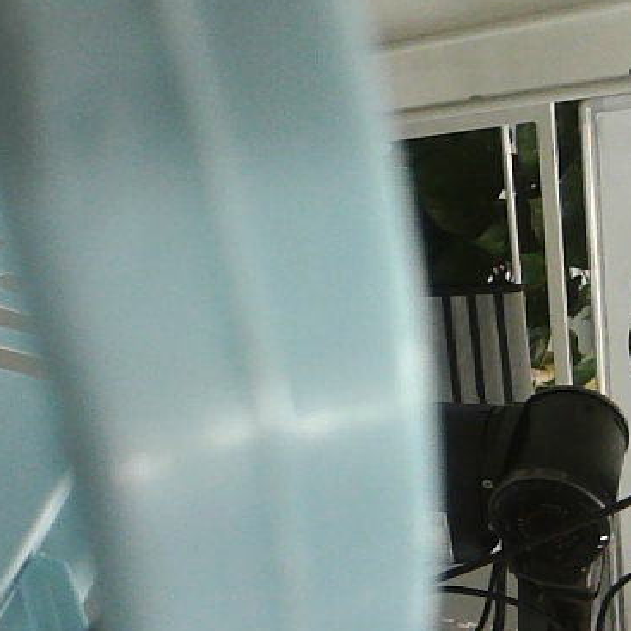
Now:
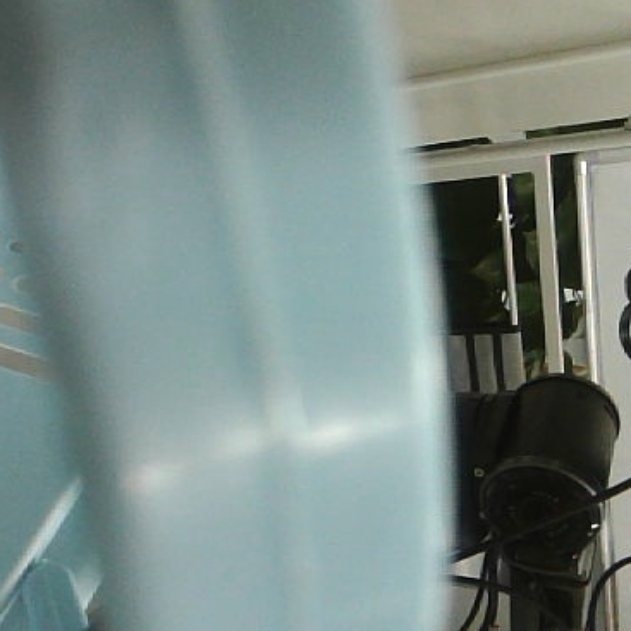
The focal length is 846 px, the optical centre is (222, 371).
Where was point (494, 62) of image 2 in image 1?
[495, 19]
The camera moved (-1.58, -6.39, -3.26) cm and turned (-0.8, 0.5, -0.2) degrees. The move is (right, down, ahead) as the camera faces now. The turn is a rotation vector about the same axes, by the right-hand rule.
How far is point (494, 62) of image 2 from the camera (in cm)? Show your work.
Same point in image 1: (495, 19)
Lens distortion: small
Corrected for the turn = (495, 19) rotated by (0.8, -0.5, 0.2) degrees = (490, 7)
Shift in y = 7 − 62 = -55 px
Pixels from centre = 7 − 371 = -364 px
Depth = (focal length × move down − pixels from centre × move ahead) ÷ shift = (846 × (-6.39) − (-364) × (-3.26)) ÷ (-55) = (-5405.94 − 1186.64) ÷ (-55) = -6592.58 ÷ (-55) = 119.9 cm
